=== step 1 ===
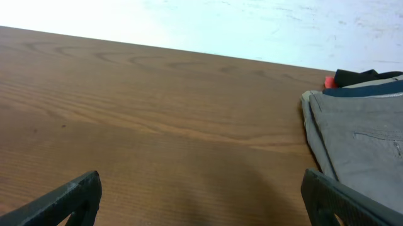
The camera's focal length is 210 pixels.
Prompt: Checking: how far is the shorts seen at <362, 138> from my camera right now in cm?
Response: Estimated at 32.2 cm.

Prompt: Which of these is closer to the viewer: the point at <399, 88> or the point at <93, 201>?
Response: Looks like the point at <93, 201>.

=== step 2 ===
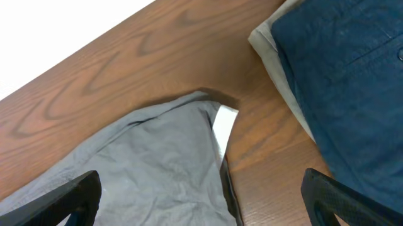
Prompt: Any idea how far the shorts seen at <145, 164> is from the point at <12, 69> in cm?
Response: approx 35.8 cm

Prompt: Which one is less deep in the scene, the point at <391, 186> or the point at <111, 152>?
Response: The closer one is the point at <391, 186>.

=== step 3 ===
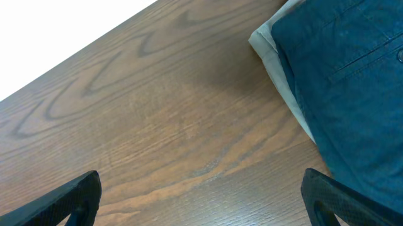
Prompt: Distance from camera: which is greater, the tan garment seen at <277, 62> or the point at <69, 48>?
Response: The point at <69, 48>.

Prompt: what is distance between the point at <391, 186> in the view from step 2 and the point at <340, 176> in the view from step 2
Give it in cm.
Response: 4.2 cm

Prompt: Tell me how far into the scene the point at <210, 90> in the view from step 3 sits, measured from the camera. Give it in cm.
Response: Estimated at 31.7 cm.

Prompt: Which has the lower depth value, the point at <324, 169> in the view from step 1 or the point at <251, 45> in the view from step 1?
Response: The point at <324, 169> in the view from step 1, it seems.

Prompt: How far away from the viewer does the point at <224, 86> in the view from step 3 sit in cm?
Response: That's 31.2 cm.

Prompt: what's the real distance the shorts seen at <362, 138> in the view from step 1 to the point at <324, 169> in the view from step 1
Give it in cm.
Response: Best guess: 8.9 cm.

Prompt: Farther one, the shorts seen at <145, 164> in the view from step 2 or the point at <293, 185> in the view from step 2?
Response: The more distant is the shorts seen at <145, 164> in the view from step 2.

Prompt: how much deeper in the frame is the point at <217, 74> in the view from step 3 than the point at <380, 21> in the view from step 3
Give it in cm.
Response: Around 9.5 cm deeper.

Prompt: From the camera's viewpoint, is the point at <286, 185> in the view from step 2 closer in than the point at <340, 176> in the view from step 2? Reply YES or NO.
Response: NO

